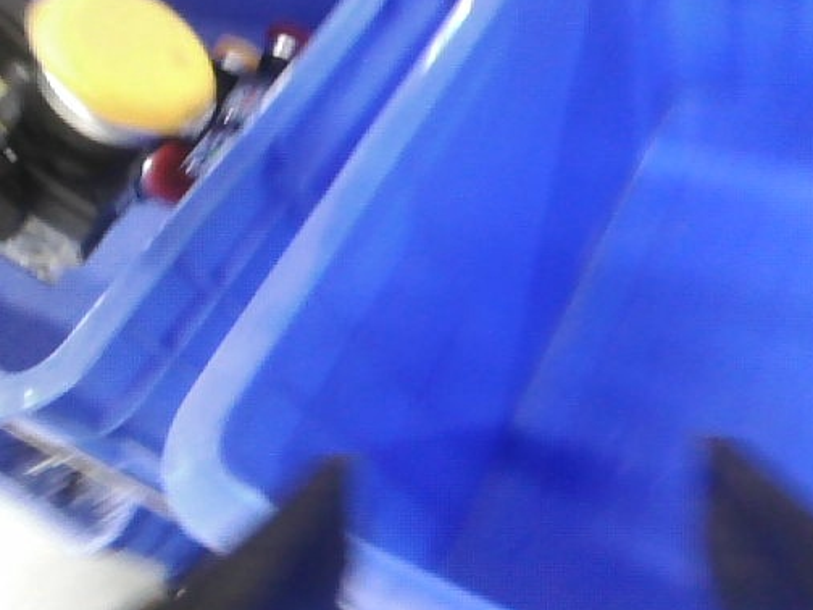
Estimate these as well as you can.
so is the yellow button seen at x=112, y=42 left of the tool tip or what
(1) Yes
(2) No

1

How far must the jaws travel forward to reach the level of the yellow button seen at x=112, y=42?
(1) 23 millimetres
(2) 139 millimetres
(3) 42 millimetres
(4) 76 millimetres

4

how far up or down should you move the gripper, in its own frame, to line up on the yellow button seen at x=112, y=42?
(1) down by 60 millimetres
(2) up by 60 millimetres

2

